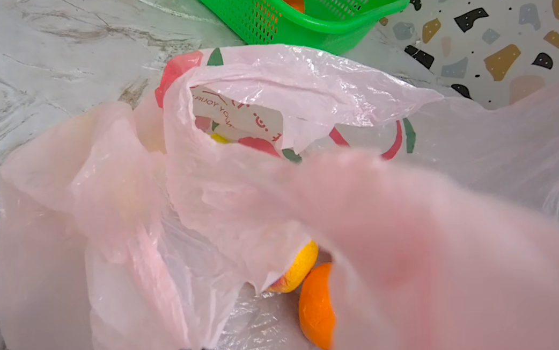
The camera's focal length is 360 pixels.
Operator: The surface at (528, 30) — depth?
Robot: The depth is 644 millimeters.
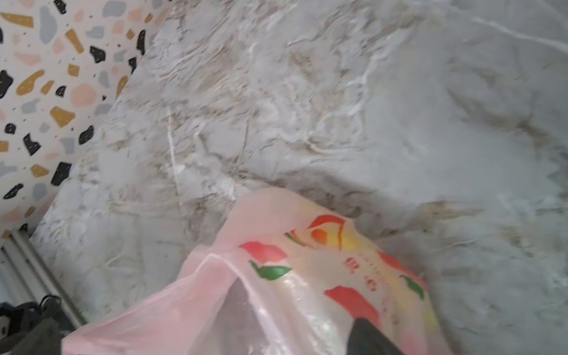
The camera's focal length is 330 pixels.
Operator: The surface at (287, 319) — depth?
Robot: The depth is 252 millimeters.
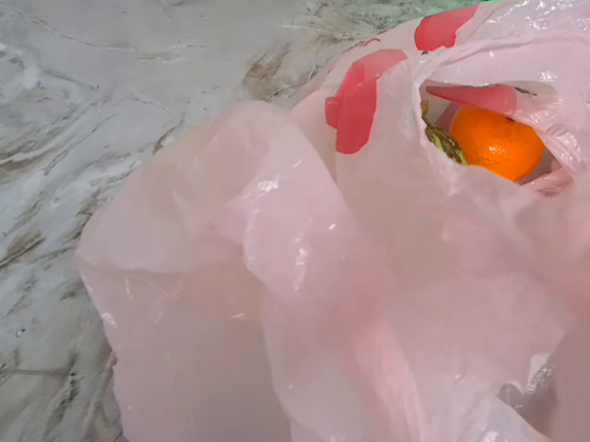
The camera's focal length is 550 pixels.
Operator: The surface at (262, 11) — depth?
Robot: The depth is 463 millimeters.
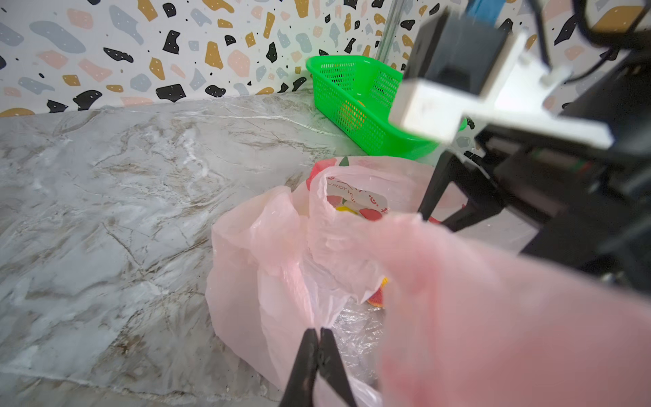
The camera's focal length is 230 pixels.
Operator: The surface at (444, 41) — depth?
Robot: The depth is 88 millimeters.
